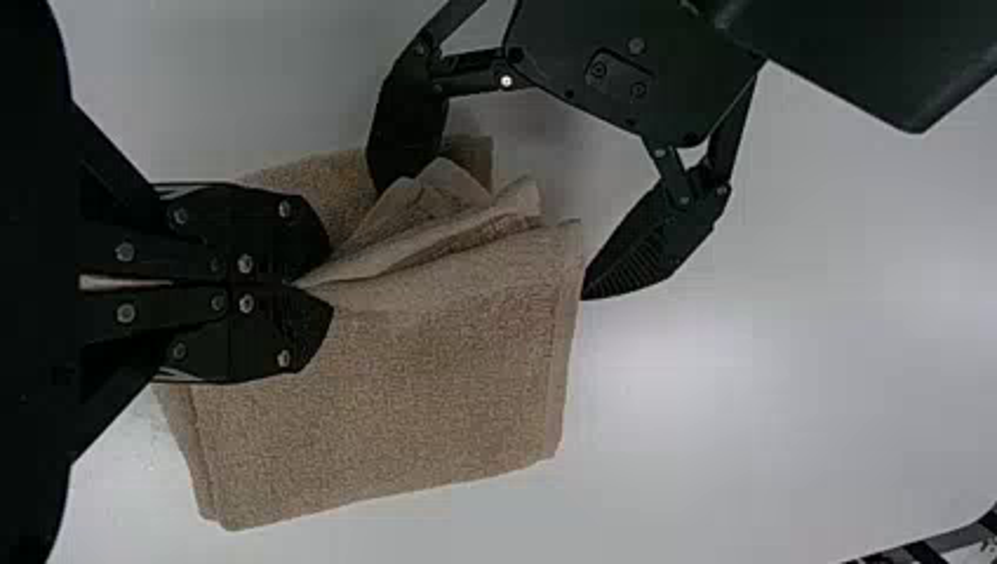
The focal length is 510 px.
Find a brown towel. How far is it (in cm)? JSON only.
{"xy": [419, 407], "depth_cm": 25.2}
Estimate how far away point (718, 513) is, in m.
0.43
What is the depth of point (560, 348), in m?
0.25
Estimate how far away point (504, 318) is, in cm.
23.7
